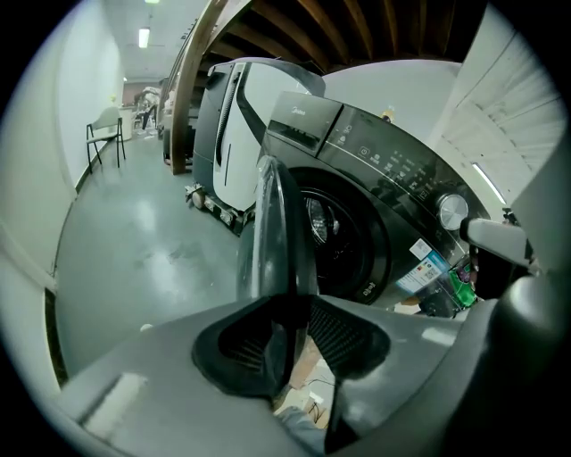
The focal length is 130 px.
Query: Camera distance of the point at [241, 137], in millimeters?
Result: approximately 555 mm
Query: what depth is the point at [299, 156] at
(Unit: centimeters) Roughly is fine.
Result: approximately 31 cm
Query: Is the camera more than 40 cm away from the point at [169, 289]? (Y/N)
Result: Y
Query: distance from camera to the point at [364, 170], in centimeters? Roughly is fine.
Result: approximately 23 cm
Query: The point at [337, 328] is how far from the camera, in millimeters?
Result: approximately 65 mm
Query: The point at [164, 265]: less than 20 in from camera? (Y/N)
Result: N
